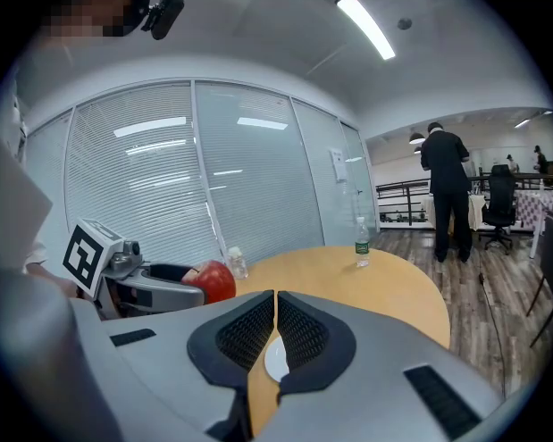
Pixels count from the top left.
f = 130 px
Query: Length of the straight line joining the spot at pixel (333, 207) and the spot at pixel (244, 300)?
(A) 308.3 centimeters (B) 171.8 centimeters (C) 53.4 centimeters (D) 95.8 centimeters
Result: B
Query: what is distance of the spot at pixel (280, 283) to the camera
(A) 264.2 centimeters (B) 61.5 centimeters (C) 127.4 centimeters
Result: B
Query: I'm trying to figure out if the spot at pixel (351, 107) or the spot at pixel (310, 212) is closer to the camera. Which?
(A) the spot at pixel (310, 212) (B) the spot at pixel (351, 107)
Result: A
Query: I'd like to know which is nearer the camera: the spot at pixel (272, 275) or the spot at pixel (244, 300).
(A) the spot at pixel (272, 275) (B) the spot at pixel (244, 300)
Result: B
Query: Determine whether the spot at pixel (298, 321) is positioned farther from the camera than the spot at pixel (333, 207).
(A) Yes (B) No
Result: B
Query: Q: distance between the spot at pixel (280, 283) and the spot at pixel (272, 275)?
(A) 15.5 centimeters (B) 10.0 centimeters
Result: B
